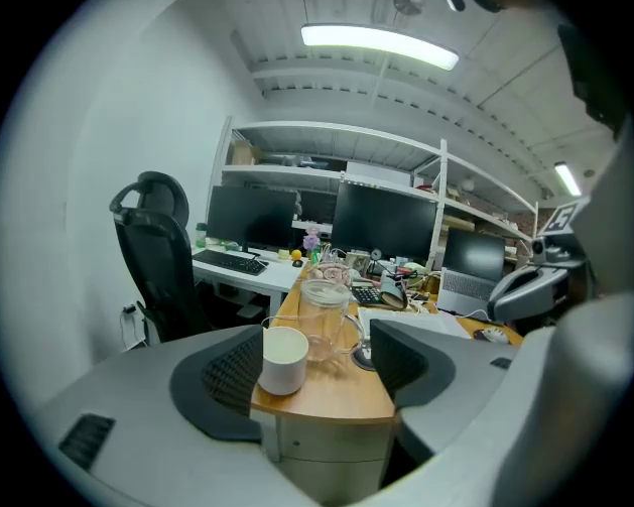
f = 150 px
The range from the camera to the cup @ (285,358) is 18 centimetres.
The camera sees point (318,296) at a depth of 26 centimetres.
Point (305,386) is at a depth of 22 centimetres.
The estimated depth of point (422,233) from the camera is 78 centimetres.
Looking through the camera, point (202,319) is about 39 centimetres away.
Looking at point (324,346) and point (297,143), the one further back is point (297,143).
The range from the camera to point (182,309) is 33 centimetres.
